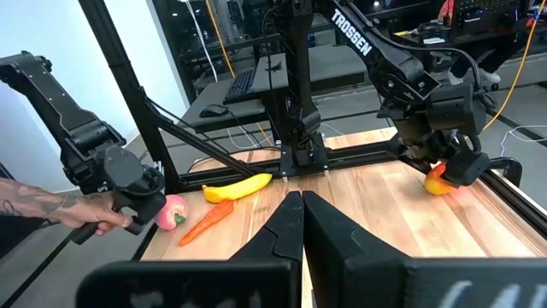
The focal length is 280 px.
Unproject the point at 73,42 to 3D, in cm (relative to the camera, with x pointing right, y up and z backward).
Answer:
(-201.1, 109.4, -268.1)

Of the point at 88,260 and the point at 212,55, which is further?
the point at 212,55

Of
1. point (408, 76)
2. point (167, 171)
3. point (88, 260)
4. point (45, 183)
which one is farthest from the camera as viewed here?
point (45, 183)

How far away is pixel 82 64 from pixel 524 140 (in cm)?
398.1

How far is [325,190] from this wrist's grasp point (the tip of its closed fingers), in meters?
0.548

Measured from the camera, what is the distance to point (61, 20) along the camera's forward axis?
8.454ft

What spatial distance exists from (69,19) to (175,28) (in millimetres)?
1101

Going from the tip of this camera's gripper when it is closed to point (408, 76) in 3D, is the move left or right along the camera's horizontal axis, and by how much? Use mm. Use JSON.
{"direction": "right", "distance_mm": 190}

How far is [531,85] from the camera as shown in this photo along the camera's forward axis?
9.373ft

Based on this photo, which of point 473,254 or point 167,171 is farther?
point 167,171

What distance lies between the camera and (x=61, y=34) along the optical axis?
2.571 metres

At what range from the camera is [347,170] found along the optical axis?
27.34 inches

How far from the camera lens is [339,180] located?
66.6cm

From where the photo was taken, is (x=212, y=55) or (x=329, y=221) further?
(x=212, y=55)

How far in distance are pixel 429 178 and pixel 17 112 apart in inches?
123.44

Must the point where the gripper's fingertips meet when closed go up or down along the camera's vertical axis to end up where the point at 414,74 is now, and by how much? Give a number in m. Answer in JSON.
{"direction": "up", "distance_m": 0.143}

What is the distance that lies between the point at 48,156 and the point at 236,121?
2516 mm

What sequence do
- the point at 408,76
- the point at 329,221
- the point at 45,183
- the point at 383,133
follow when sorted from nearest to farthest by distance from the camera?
the point at 329,221 → the point at 408,76 → the point at 383,133 → the point at 45,183

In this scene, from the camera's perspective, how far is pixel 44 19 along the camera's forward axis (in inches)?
96.49

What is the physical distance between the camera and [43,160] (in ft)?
8.317

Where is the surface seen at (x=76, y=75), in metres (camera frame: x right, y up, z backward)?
(-2.003, 0.773, -2.705)

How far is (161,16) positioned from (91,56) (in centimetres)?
97.2

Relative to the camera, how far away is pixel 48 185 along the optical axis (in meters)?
2.601

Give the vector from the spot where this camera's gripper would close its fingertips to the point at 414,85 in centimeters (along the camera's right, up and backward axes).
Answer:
(20.2, 12.7, -32.4)

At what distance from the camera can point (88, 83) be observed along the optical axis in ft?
9.260

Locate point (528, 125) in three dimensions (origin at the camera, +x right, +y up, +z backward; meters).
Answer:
(2.041, 0.233, -2.236)

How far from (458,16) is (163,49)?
10.309 feet
